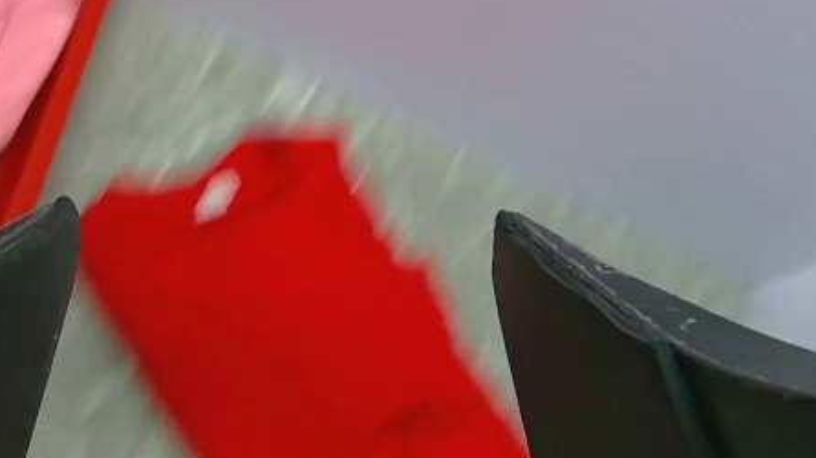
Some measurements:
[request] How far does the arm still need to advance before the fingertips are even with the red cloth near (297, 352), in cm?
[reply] 13.4 centimeters
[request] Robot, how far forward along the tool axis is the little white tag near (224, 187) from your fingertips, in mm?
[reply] 252 millimeters
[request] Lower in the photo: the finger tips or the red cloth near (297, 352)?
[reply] the red cloth near (297, 352)
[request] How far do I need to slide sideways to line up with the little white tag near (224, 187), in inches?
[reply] left 2.7 inches
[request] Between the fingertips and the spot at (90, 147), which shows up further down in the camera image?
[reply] the fingertips
